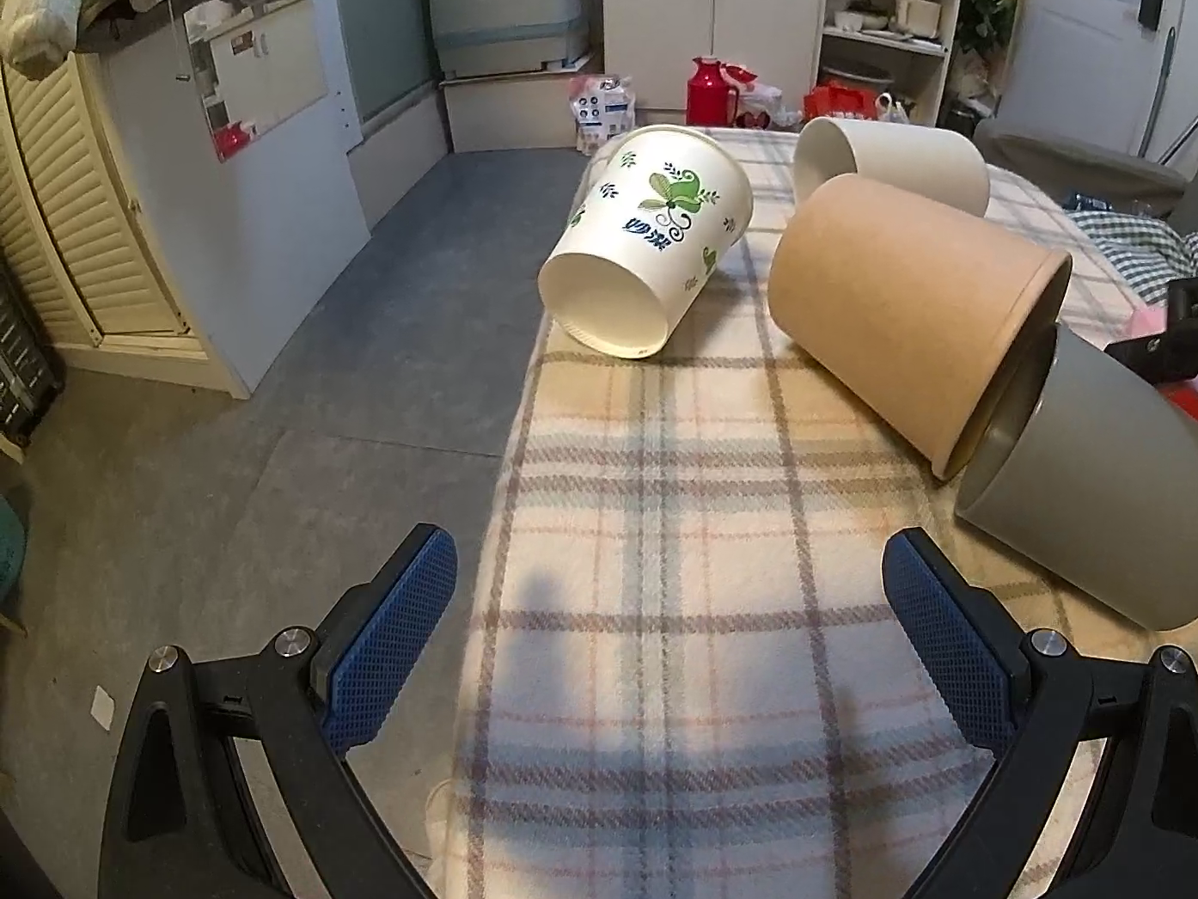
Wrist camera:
I'm wondering whether the white patterned cup seen at 666,205 is less wide than 20mm. no
need distance the checked cloth seen at 699,710 to the grey cup seen at 1085,473
[millimetres] The distance is about 121mm.
